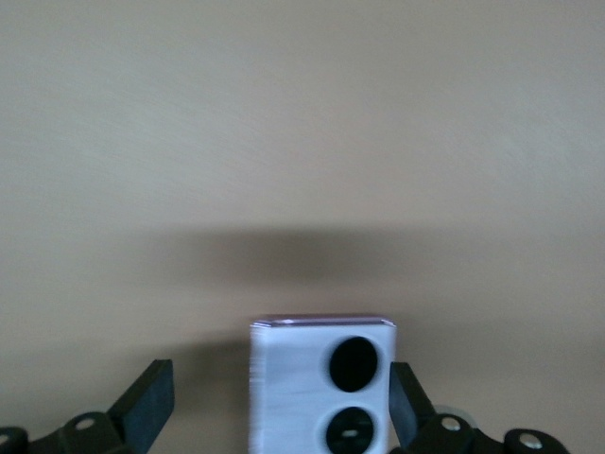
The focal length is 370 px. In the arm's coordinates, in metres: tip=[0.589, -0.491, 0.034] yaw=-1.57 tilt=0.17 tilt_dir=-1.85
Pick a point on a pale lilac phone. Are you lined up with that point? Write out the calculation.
Pale lilac phone: at (322, 382)
Spot straight below the gripper: (279, 355)
Error right in the picture ≈ 0.021 m
Error up in the picture ≈ -0.016 m
Picture right, in the arm's axes = (cos(yaw), sin(yaw)) = (cos(-1.57), sin(-1.57)) = (0.001, -1.000)
Picture up, in the arm's axes = (-sin(yaw), cos(yaw)) = (1.000, 0.001)
Move = error right × picture right + error up × picture up = 0.021 × (0.001, -1.000) + (-0.016) × (1.000, 0.001) = (-0.016, -0.021) m
Goal = tip + move = (0.589, -0.491) + (-0.016, -0.021) = (0.573, -0.512) m
Distance to move = √((-0.016)² + (-0.021)²) = 0.026 m
Lined up (within 0.02 m)? 0.026 ≥ 0.02, so no
